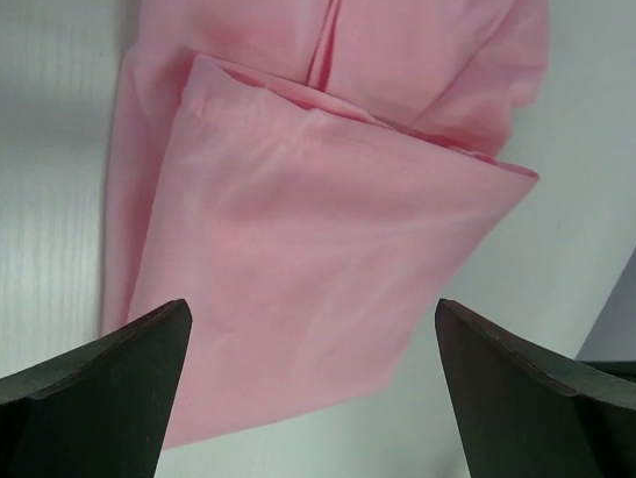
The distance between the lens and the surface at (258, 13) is 7.5in.
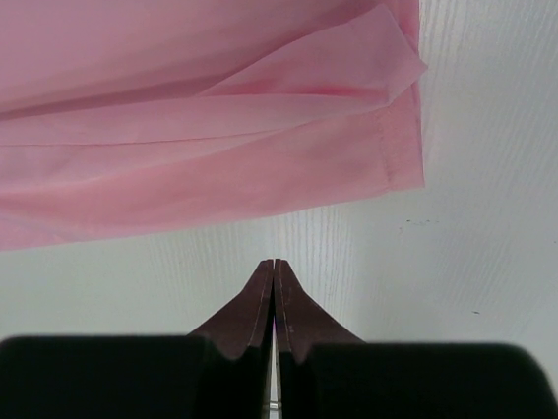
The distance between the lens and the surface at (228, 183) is 10.1in.
